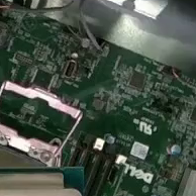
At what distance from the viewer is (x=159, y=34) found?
36.9 cm

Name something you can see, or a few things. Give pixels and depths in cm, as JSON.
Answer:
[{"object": "cpu cover", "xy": [40, 94], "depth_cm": 28.1}]

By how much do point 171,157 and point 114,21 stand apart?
12.4cm

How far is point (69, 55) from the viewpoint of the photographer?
1.107 ft

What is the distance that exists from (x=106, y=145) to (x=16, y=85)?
0.096 metres

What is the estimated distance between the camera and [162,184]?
0.356 metres

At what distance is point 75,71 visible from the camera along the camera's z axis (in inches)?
13.10

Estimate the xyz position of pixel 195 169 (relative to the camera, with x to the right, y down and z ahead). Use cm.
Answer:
(7.8, 5.8, 36.0)

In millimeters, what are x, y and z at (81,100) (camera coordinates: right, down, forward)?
(-15, 2, 341)

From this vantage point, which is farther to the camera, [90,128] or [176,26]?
[176,26]

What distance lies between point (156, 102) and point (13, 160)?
12.8 centimetres

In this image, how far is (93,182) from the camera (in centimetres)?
33.9

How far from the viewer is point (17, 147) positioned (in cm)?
32.5

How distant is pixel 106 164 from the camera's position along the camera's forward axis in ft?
1.111

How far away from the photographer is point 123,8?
265 millimetres

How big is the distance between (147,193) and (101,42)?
0.131 metres

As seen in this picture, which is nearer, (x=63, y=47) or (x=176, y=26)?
(x=63, y=47)
